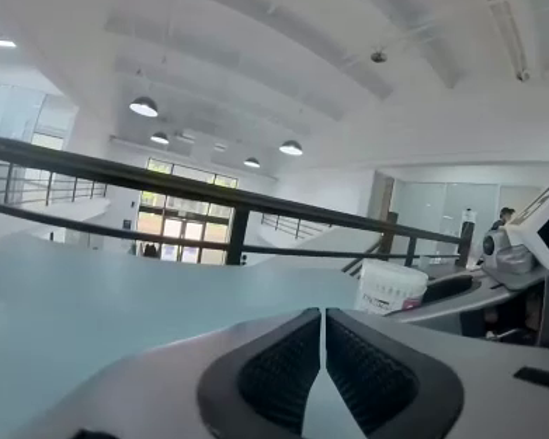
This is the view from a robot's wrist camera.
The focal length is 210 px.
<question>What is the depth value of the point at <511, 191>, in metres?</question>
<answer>2.522 m</answer>
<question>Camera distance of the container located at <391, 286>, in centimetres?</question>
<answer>14.3 cm</answer>
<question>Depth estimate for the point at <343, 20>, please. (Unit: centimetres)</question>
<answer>211.9 cm</answer>
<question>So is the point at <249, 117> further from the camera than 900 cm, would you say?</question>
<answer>No</answer>
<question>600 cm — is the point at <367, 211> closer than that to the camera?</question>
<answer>Yes</answer>
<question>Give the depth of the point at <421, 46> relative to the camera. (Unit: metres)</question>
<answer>1.871 m</answer>
